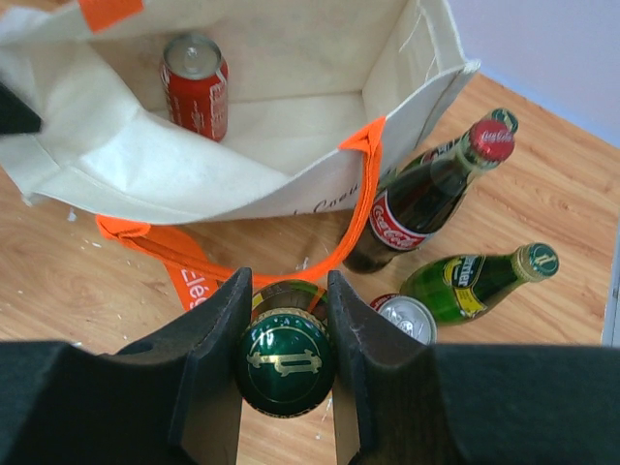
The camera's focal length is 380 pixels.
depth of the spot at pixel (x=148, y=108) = 425 mm
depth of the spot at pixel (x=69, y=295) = 367 mm
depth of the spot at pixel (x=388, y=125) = 255 mm
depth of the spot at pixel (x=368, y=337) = 78 mm
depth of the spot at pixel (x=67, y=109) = 288 mm
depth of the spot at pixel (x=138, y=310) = 375 mm
